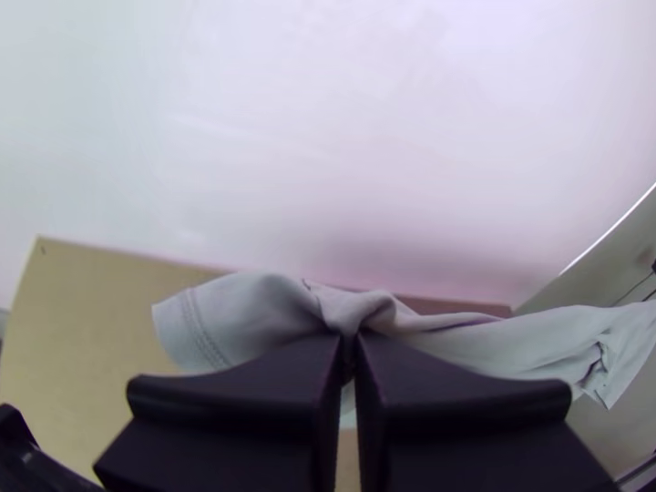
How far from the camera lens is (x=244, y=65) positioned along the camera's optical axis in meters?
0.289

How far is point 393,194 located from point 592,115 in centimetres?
42.5

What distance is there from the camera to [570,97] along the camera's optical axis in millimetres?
357

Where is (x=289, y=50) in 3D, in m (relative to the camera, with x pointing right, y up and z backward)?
(-0.044, 0.207, -0.286)

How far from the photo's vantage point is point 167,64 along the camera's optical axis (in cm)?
26.4

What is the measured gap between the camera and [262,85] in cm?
31.2

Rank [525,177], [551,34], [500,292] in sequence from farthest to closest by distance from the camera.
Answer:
[500,292] → [525,177] → [551,34]

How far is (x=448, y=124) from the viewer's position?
0.392 meters

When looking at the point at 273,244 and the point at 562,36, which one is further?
the point at 273,244

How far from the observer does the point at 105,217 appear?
389mm

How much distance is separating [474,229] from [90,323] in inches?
27.33

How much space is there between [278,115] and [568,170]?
0.578m

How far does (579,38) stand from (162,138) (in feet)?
1.959

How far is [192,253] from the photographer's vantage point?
48.7 centimetres

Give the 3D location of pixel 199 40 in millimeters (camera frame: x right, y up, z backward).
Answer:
(-136, 211, -254)

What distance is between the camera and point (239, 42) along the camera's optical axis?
26.7cm

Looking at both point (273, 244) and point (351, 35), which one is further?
point (273, 244)

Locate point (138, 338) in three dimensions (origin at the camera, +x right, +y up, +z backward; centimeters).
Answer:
(-26.8, -12.8, -37.0)

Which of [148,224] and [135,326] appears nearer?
[135,326]

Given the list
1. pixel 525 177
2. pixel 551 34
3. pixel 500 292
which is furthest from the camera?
pixel 500 292

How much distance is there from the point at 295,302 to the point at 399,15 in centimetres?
32.4

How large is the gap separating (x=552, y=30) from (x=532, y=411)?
1.586ft

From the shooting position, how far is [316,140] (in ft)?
1.254
